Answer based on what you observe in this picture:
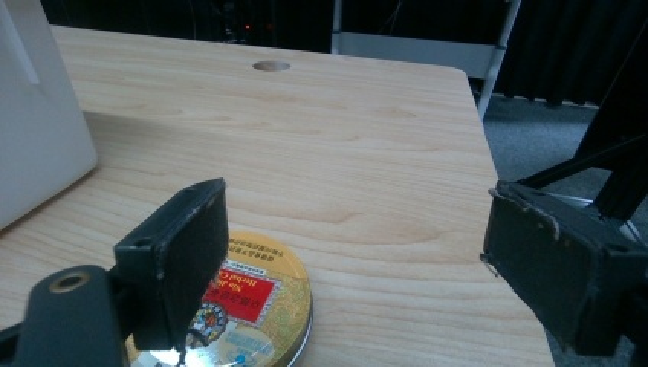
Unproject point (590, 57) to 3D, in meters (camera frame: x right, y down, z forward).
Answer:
(1.288, -0.606, 1.589)

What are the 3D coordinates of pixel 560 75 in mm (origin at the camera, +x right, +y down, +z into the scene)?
(1170, -531, 1629)

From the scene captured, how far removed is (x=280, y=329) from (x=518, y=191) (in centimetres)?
8.7

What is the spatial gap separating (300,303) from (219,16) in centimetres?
175.8

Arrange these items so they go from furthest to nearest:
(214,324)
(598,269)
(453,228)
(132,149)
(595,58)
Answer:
1. (595,58)
2. (132,149)
3. (453,228)
4. (214,324)
5. (598,269)

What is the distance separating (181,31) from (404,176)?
1.539 meters

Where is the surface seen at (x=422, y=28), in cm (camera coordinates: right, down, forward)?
(47.7, -74.5, 159.3)

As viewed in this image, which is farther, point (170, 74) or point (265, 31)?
point (265, 31)

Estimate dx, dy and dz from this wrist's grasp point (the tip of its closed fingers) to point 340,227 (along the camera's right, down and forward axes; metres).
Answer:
(0.001, 0.019, 0.083)

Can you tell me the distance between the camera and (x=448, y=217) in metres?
0.205

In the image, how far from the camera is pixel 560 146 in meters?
1.403

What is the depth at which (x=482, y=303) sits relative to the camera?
6.15 inches

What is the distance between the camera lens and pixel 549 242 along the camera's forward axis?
0.233ft

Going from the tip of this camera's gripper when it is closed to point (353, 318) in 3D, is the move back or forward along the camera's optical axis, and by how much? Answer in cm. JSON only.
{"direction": "forward", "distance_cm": 3.5}

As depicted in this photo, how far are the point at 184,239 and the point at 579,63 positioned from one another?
6.788 feet

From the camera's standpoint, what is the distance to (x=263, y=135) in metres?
0.281

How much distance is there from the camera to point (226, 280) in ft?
0.433

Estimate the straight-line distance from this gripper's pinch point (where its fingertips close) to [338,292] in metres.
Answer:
0.064

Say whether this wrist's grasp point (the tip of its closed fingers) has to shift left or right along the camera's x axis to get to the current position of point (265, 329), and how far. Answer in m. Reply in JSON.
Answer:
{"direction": "left", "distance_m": 0.029}

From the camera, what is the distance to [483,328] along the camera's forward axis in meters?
0.146

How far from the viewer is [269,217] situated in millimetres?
199

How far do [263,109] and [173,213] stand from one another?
0.867 ft

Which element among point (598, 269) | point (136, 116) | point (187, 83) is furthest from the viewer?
point (187, 83)

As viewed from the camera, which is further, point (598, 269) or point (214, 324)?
point (214, 324)

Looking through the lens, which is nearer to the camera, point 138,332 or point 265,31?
point 138,332

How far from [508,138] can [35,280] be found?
160.6 centimetres

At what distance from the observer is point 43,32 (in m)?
0.178
